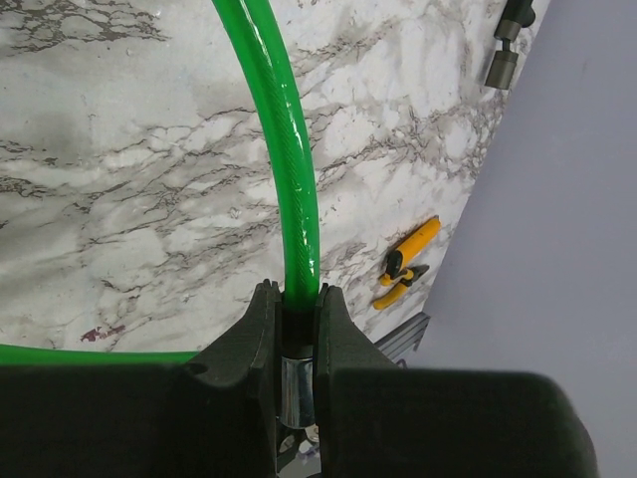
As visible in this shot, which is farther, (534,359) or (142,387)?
(534,359)

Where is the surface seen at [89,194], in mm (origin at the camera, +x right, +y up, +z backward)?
(-115, 24, -192)

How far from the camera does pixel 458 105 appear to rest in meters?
0.464

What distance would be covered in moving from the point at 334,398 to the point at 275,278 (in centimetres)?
31.5

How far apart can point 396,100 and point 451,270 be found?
45.1cm

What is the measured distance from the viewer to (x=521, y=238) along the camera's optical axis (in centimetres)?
64.4

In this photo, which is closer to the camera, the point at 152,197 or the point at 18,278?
the point at 18,278

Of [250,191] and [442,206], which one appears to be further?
[442,206]

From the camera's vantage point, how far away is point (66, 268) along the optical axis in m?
0.200

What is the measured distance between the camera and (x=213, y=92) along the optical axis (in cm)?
21.7

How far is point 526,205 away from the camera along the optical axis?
630 mm

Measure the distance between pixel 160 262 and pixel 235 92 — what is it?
0.371 feet

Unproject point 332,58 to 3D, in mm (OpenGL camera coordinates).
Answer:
(8, 131, -274)

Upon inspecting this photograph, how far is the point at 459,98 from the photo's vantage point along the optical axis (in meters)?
0.455

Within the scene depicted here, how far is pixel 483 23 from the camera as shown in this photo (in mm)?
418

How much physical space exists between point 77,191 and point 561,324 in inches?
27.35

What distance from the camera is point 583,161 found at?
1.869 ft
